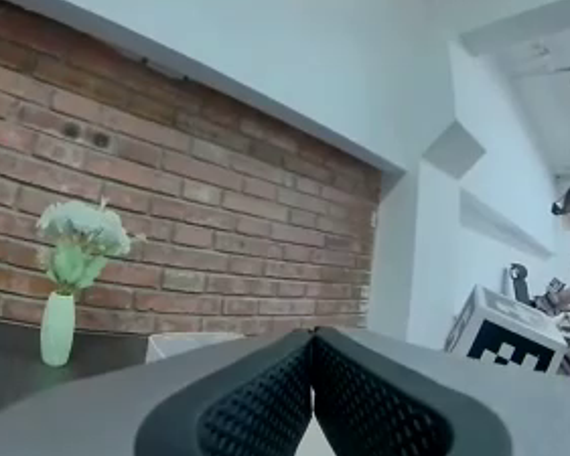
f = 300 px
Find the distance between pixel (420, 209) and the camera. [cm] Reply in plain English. Seen from the camera, pixel (420, 209) lies at a depth of 118.6 cm.
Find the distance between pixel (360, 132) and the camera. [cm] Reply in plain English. From where the picture was taken, pixel (360, 132) is about 102.4 cm away.
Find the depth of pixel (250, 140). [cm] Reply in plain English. From the lens, pixel (250, 140) is about 92.3 cm away.
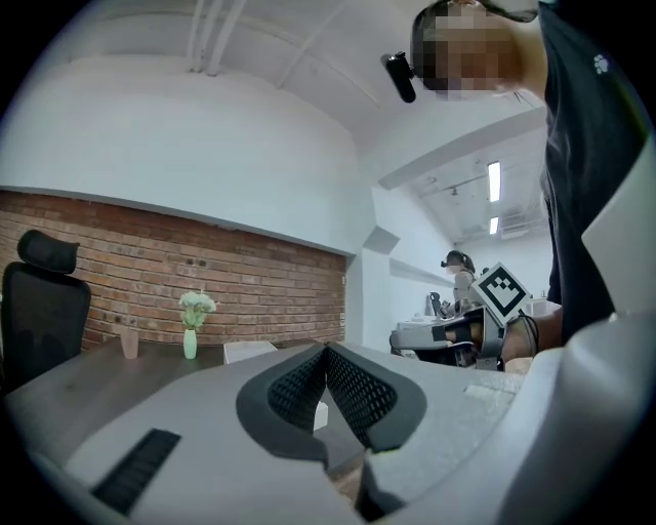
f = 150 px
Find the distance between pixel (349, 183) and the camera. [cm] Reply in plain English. Seen from the camera, pixel (349, 183) lies at a depth of 140.9 cm.
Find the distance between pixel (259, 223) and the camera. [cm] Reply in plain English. From where the picture was taken, pixel (259, 223) is about 83.8 cm away.
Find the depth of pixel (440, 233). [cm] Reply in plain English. From the lens, pixel (440, 233) is about 349.1 cm away.
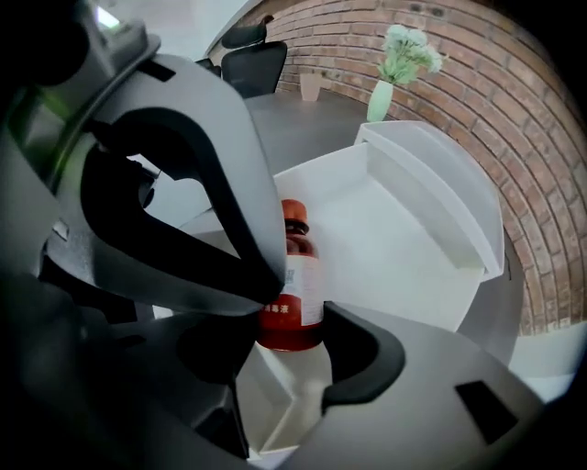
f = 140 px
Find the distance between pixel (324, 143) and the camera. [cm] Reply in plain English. Seen from the camera, pixel (324, 143) lies at a depth of 24.7 cm.
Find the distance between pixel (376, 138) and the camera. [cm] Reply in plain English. From where the picture was taken, pixel (376, 138) is about 11.2 cm away.
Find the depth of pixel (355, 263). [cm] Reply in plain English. From the lens, pixel (355, 263) is about 12.6 cm away.
